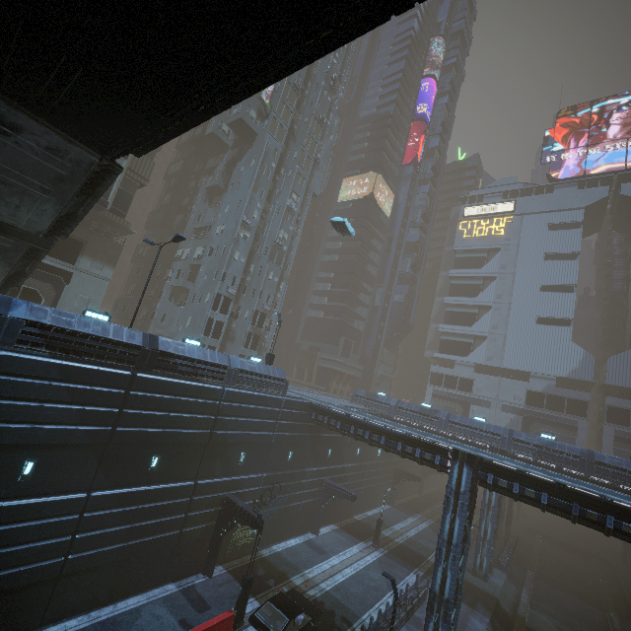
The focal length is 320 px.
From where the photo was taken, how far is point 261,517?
61.2 feet

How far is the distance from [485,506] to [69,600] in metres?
32.9

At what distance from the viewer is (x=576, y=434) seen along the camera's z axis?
47250 millimetres

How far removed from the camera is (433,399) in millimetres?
60500

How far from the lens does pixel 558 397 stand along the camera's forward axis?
49906mm

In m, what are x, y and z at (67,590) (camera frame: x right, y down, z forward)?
(-11.94, 13.22, 15.19)

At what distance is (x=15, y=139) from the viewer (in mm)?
12078

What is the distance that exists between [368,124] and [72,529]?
79742 millimetres

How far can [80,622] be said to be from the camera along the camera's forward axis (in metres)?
15.3

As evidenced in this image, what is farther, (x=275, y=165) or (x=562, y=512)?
(x=275, y=165)

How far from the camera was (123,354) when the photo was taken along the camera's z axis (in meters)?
16.7

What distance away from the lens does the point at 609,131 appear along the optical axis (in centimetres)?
5681

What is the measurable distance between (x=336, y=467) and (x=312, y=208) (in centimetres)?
5173

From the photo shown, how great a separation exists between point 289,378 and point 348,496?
33.2 metres

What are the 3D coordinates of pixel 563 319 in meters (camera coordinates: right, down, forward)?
(41.46, 0.74, 52.75)

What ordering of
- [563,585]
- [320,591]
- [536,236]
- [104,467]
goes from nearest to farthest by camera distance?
[104,467] < [320,591] < [563,585] < [536,236]

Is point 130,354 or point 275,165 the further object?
point 275,165

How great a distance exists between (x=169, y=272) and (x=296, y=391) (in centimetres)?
2495

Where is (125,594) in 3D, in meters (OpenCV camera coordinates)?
(-10.42, 15.30, 17.33)

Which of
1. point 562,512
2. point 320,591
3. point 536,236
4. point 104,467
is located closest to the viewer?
point 104,467

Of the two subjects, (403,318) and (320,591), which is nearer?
(320,591)

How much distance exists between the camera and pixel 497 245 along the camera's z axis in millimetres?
62375

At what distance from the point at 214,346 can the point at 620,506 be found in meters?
34.6
